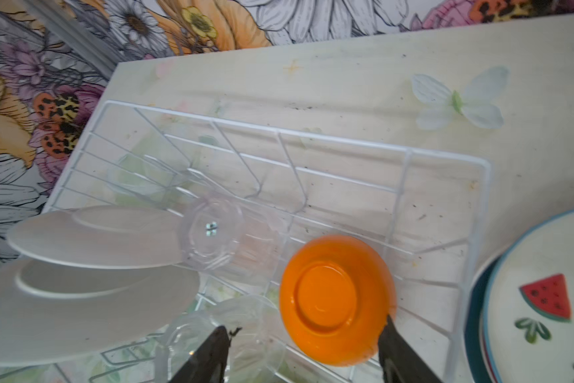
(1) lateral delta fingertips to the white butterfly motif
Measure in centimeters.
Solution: right: 20.4
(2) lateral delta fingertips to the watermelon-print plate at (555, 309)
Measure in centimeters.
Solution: right: 20.2
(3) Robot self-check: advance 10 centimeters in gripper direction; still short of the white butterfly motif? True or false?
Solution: true
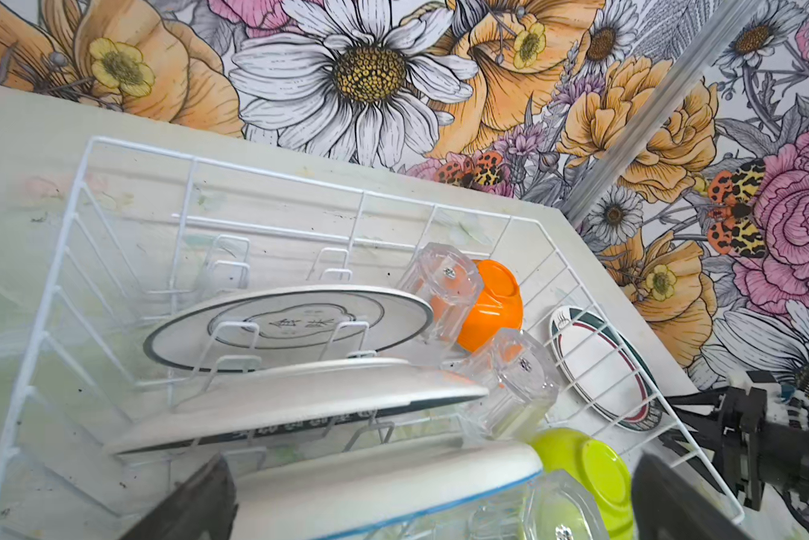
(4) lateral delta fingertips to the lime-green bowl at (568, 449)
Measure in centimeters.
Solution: right: 11.3
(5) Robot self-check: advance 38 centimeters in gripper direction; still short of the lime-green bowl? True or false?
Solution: false
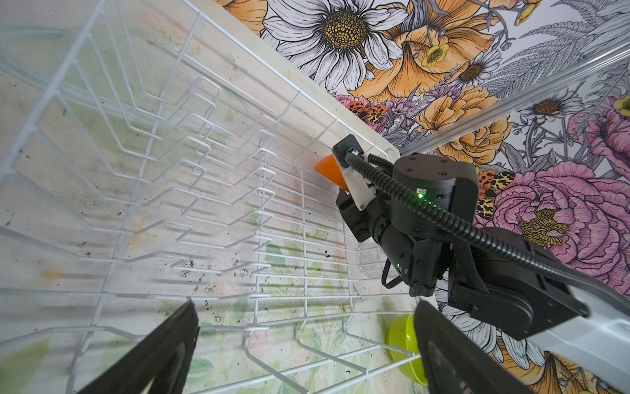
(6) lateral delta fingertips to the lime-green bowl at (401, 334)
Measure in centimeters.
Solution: right: 18.5
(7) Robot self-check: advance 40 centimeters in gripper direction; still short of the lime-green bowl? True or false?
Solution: false
